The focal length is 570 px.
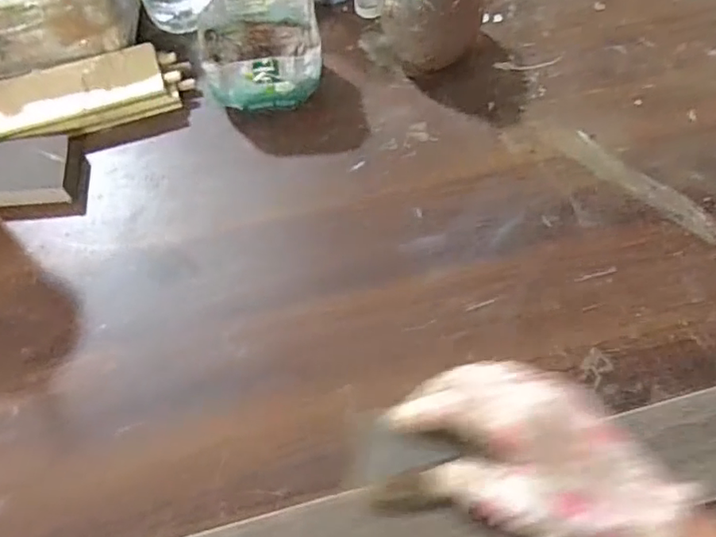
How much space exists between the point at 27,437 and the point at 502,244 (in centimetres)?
39.2

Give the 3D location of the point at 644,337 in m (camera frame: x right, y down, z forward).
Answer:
(0.224, 0.054, 0.456)

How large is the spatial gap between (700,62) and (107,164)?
559 millimetres

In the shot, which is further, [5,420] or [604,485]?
[5,420]

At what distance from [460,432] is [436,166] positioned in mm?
263

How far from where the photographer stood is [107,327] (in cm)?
44.3

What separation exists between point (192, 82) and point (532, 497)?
0.429 m

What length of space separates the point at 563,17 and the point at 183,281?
44.4cm

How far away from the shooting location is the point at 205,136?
0.508 metres

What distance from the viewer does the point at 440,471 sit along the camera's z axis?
0.326 metres

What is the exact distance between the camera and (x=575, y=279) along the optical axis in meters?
0.469

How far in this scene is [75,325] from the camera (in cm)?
44.4

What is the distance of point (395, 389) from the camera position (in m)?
0.423

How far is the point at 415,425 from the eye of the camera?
32.3 centimetres

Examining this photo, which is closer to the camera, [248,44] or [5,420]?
[5,420]

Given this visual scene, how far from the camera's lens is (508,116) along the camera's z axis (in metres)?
0.523

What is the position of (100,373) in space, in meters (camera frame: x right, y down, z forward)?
(-0.195, 0.080, 0.432)

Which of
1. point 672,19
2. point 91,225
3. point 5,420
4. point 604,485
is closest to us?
point 604,485

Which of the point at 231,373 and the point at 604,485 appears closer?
the point at 604,485

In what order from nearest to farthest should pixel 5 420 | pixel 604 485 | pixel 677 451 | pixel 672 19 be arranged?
pixel 604 485
pixel 677 451
pixel 5 420
pixel 672 19

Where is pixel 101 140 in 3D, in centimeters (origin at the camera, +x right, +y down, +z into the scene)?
(-22.8, -11.4, 50.2)

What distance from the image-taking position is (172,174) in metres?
0.495

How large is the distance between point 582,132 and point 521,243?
0.131 m
